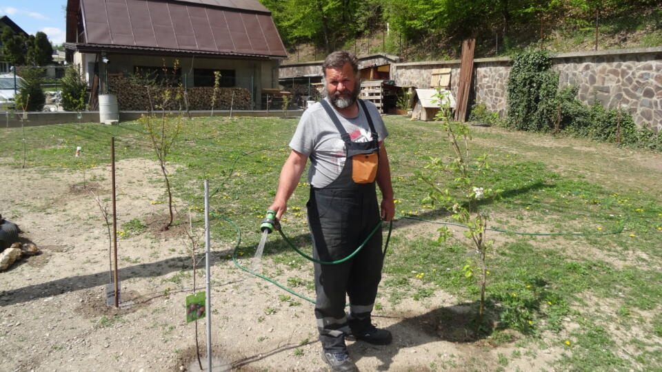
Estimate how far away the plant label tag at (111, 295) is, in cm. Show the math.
Endpoints: (112, 282), (113, 306)
Actual size ≈ 18.9 cm
Size in the image = √((113 - 112)² + (306 - 282)²) = 24 px
Focal length ≈ 470 px
Distance = focal length × actual size / size in the image = 470 × 18.9 / 24 = 370.1 cm
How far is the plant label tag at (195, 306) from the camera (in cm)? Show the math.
Endpoints: (195, 293), (195, 320)
Actual size ≈ 16.6 cm
Size in the image = 320 - 293 = 27 px
Distance = focal length × actual size / size in the image = 470 × 16.6 / 27 = 289.0 cm
